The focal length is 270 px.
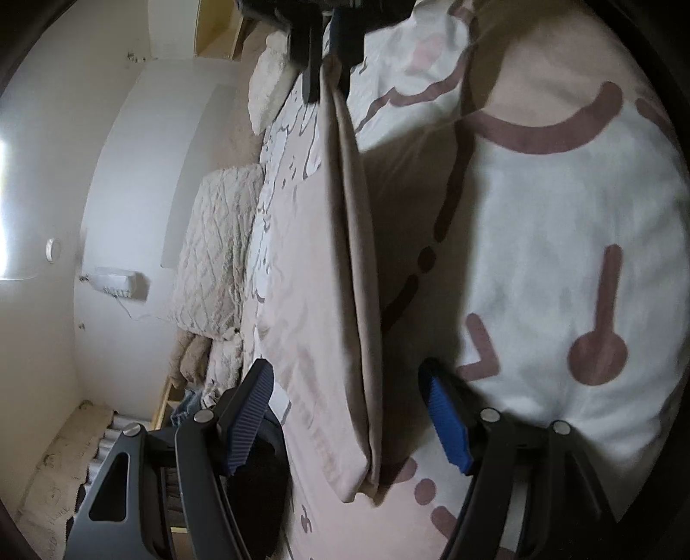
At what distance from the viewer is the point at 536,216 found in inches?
2.65

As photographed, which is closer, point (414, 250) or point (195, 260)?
point (414, 250)

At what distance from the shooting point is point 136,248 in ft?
3.441

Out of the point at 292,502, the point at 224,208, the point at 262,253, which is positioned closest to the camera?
the point at 292,502

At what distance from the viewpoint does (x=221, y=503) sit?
4.2 cm

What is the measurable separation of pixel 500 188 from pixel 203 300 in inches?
38.62

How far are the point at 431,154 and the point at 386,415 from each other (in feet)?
0.444

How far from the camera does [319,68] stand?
0.084 m

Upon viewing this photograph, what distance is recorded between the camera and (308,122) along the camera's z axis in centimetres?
41.0

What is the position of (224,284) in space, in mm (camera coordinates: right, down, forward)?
(-418, -40, 871)

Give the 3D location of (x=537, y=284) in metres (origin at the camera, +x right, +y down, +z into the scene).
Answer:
(0.061, -0.003, 0.067)

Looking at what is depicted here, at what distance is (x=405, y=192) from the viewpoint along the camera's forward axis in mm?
135

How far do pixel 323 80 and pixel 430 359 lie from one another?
0.422 feet

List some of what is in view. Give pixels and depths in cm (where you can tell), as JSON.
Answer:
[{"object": "folded beige cloth", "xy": [349, 276]}, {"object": "quilted cream pillow", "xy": [215, 250], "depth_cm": 87.9}]

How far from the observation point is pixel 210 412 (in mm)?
76

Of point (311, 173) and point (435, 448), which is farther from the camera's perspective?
point (311, 173)

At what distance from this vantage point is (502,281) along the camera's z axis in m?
0.080

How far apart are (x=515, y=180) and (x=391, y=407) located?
0.115m
